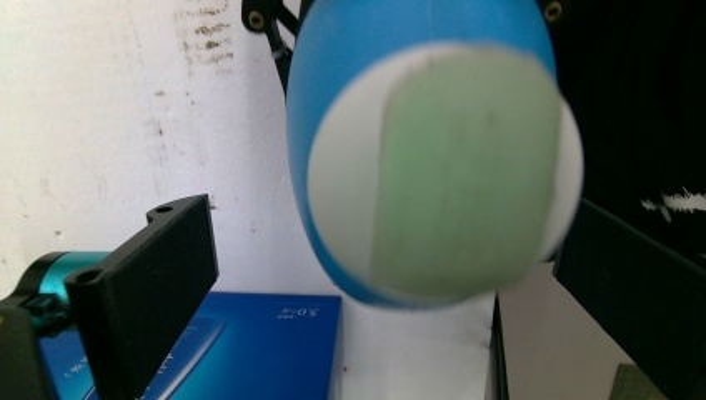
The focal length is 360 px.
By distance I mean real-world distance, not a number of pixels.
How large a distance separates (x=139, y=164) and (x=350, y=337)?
25.2cm

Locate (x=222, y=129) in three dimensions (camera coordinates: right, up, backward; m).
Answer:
(-0.110, 0.060, -0.303)

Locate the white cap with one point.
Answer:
[442, 175]

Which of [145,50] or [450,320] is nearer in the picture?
[145,50]

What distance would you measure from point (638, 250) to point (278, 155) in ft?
0.881

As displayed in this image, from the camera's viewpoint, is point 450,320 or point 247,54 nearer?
point 247,54

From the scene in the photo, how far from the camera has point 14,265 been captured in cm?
34.9

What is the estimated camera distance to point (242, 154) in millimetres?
309

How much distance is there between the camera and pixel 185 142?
308mm

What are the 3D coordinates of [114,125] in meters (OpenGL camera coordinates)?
(-0.204, 0.063, -0.306)

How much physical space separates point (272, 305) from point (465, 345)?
0.628 ft

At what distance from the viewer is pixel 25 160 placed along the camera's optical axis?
0.318 m

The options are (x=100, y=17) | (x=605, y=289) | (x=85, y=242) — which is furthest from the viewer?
(x=85, y=242)

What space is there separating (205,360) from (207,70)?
0.222m

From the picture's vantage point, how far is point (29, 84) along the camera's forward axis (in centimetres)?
29.9

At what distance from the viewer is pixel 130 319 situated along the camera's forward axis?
0.212 feet

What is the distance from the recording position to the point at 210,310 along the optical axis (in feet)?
1.036

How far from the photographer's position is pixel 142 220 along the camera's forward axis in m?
0.330
